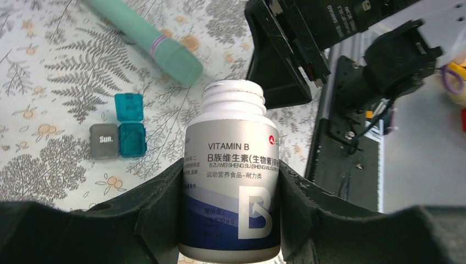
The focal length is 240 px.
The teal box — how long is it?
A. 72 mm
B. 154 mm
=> A.
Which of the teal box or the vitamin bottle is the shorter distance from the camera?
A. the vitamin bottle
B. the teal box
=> A.
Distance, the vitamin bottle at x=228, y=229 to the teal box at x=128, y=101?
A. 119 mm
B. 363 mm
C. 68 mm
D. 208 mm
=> D.
